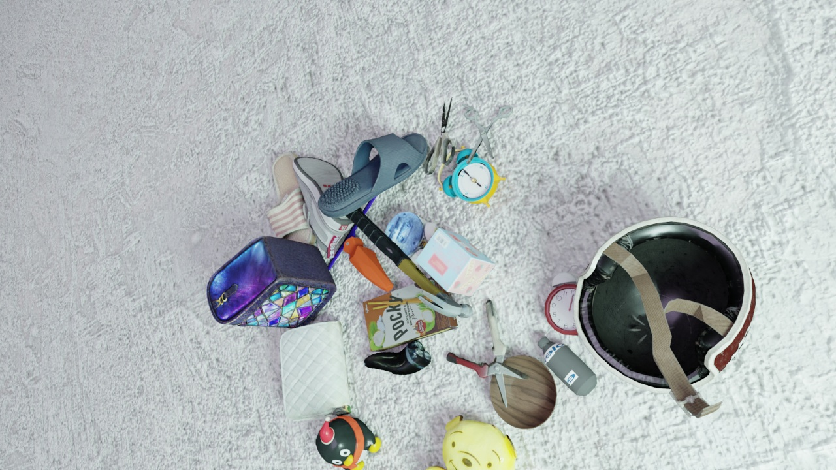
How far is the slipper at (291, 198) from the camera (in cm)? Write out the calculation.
Opposite edges: (282, 154), (303, 242)
True size across the line of sight ≈ 21.1 cm
Apparent size = √((303 - 282)² + (242 - 154)²) = 90 px
Focal length ≈ 600 px
Distance = focal length · true size / apparent size = 600 · 21.1 / 90 = 140.7 cm
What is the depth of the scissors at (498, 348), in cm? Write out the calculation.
Opposite edges: (447, 354), (508, 404)
True size across the line of sight ≈ 13.7 cm
Apparent size = √((508 - 447)² + (404 - 354)²) = 79 px
Distance = focal length · true size / apparent size = 600 · 13.7 / 79 = 104.1 cm
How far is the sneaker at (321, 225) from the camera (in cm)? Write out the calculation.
Opposite edges: (302, 157), (330, 258)
True size across the line of sight ≈ 23.1 cm
Apparent size = √((330 - 302)² + (258 - 157)²) = 105 px
Distance = focal length · true size / apparent size = 600 · 23.1 / 105 = 132.0 cm
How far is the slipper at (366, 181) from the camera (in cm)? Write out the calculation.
Opposite edges: (318, 204), (424, 138)
True size across the line of sight ≈ 24.5 cm
Apparent size = √((424 - 318)² + (204 - 138)²) = 125 px
Distance = focal length · true size / apparent size = 600 · 24.5 / 125 = 117.6 cm
